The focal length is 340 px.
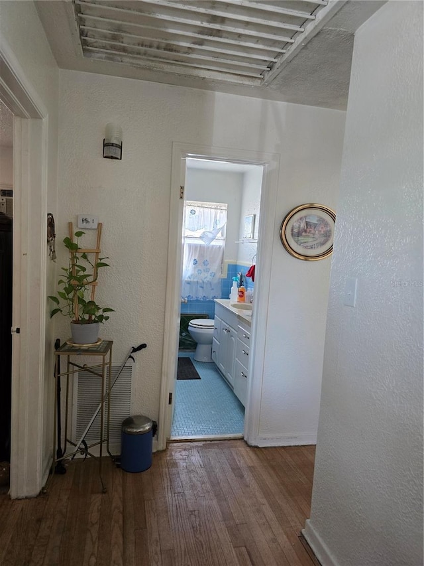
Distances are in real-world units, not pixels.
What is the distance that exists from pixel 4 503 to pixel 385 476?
6.06ft

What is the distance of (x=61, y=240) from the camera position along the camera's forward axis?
83.7 inches

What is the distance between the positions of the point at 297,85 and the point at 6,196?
2.68 m

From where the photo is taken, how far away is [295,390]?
101 inches

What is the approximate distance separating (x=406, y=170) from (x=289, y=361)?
5.44 feet

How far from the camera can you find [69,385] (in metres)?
2.25

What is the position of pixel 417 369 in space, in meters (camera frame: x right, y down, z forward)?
(0.66, 0.28, 1.09)

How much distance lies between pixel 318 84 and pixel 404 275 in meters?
1.46

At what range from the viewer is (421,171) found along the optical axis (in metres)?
1.12

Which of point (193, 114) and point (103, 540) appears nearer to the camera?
point (103, 540)

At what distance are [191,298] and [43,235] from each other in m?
3.10

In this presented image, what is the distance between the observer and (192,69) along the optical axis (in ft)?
6.46

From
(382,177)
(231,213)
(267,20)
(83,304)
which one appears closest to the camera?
(382,177)

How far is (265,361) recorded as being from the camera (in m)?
2.49

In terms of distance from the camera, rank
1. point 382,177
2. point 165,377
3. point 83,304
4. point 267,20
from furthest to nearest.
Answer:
point 165,377, point 83,304, point 267,20, point 382,177

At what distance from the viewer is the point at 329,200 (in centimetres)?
248

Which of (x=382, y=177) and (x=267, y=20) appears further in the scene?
(x=267, y=20)

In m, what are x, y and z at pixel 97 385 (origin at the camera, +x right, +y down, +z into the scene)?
(-0.76, 0.69, 2.29)

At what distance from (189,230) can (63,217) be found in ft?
8.90

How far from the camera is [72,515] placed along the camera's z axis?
1.74 metres

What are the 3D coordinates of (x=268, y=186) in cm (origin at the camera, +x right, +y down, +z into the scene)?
(40, -67, 239)

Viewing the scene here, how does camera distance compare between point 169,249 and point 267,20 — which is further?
point 169,249

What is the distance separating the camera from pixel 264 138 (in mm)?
2357
